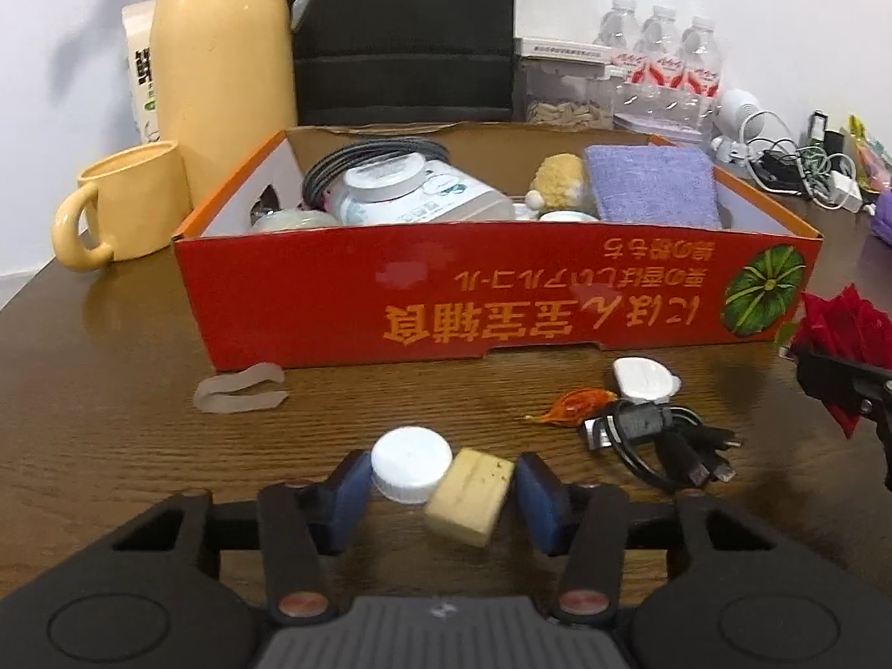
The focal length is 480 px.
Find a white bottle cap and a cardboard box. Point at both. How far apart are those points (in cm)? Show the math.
White bottle cap: at (410, 460), depth ≈ 16.0 cm
Cardboard box: at (389, 292), depth ≈ 19.6 cm
Difference across the image ≈ 6.2 cm
Depth difference = 19.6 - 16.0 = 3.6 cm
Straight-line distance = √(difference across the image² + depth difference²) = √(6.2² + 3.6²) = 7.2 cm
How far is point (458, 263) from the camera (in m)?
0.191
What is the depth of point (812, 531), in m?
0.140
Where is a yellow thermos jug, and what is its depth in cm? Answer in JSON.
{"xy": [222, 23], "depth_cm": 30.2}
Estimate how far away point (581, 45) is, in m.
0.414
